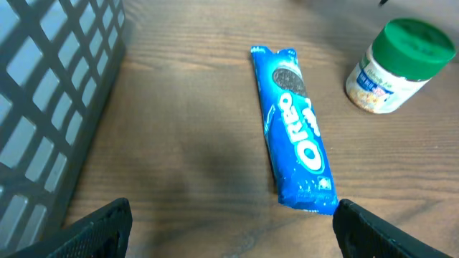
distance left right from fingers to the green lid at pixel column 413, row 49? 0.169m to the right, approximately.
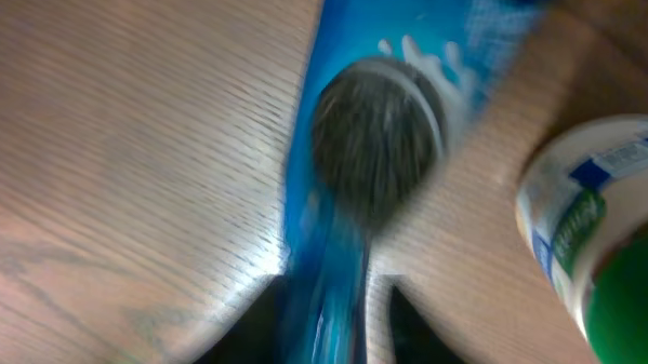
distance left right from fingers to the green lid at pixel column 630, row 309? 0.068m to the right, approximately.
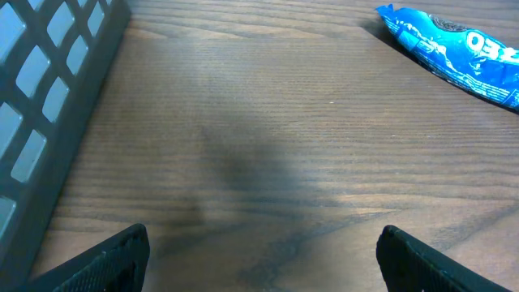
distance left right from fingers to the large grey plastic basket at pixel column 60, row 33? 0.112m to the left, approximately.
